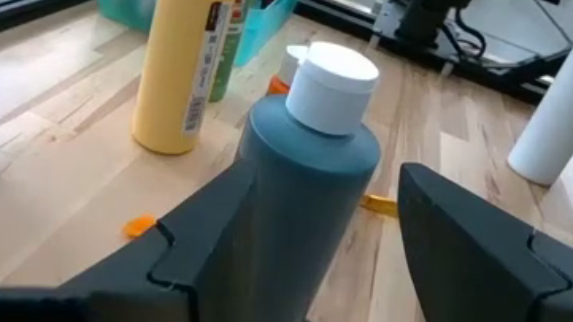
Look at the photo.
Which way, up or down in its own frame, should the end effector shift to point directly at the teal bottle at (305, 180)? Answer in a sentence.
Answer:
Move the gripper down.
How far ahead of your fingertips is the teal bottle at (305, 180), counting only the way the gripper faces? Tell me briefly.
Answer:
Something like 5.0 cm.
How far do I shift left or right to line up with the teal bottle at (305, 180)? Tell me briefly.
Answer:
Around 0.4 cm left.
